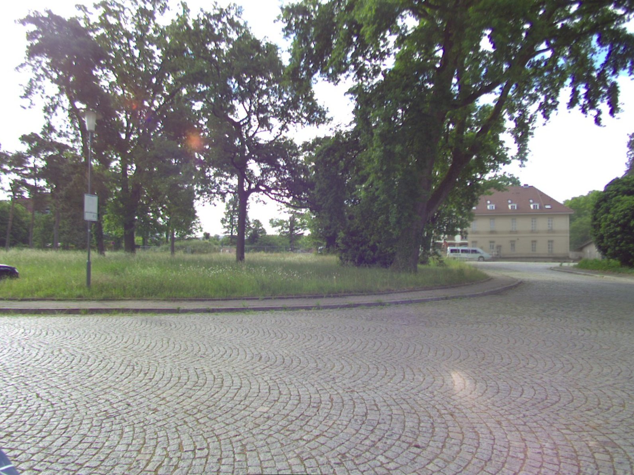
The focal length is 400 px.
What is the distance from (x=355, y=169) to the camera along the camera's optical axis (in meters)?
20.5

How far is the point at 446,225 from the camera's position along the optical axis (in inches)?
1738

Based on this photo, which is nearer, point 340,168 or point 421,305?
point 421,305

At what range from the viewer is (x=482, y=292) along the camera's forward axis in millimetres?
14916

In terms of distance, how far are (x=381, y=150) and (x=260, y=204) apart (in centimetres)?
2179

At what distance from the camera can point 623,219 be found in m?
28.5

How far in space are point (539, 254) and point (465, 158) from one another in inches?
2020

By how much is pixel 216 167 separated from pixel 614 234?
90.9 feet

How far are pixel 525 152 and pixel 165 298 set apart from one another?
77.7 feet

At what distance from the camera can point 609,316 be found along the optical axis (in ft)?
31.1

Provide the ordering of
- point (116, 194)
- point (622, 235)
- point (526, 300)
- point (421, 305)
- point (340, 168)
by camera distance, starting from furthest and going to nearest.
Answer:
point (116, 194) → point (622, 235) → point (340, 168) → point (526, 300) → point (421, 305)

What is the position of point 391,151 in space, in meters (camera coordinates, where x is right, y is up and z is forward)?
(2.31, 2.63, 12.54)

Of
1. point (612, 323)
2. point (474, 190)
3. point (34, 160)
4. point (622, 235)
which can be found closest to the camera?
point (612, 323)

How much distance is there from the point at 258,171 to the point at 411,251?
42.2 ft

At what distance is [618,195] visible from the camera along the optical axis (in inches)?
1188

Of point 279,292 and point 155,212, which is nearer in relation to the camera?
point 279,292

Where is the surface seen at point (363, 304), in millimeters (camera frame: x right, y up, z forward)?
(1285, -1840, 11204)

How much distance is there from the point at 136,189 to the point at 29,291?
31197mm

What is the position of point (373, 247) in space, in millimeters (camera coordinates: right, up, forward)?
(3943, -724, 28473)

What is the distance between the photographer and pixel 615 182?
103ft

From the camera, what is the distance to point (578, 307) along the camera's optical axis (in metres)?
10.9

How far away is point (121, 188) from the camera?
40482 mm
